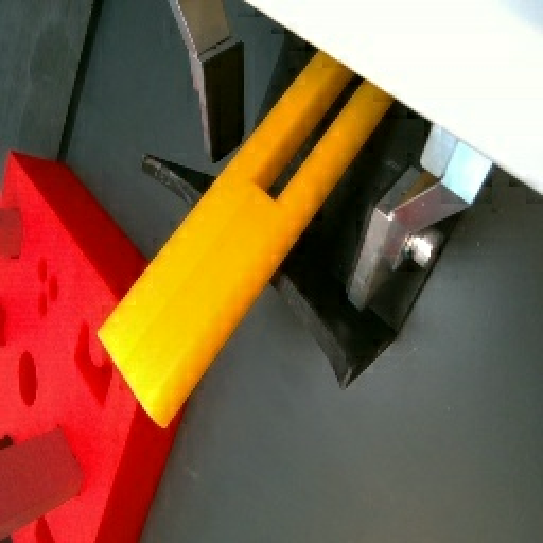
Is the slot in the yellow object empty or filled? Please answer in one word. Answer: Empty
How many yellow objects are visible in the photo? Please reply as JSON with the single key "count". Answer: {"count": 1}
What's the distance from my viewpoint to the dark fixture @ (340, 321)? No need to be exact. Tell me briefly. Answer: That's 0.13 meters.
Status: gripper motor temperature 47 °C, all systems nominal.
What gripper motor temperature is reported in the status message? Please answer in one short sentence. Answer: The reported gripper motor temperature is 47 °C.
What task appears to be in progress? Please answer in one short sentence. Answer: A gripper appears to be handling or positioning a part near a board with shaped holes.
